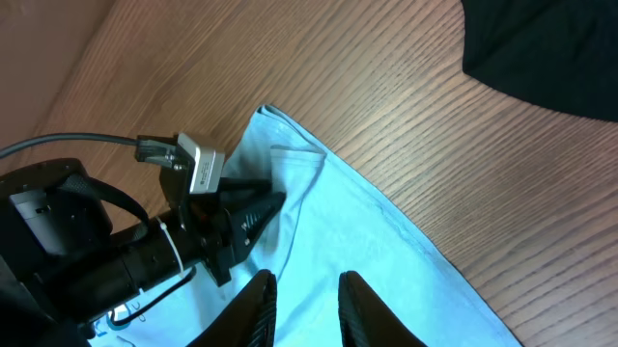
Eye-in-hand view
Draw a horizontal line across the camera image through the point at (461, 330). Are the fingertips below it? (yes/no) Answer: No.
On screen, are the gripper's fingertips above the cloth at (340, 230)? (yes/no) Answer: No.
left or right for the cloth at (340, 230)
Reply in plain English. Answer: The cloth at (340, 230)? right.
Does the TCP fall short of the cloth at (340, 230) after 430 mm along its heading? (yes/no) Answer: no
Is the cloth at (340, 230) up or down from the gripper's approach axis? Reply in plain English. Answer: The gripper should go down.
